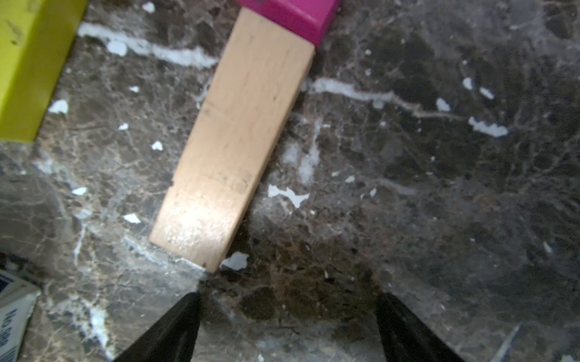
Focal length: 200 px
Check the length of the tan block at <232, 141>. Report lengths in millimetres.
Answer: 89
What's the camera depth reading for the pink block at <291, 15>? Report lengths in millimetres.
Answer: 74
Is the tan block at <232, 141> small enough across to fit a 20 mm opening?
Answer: no
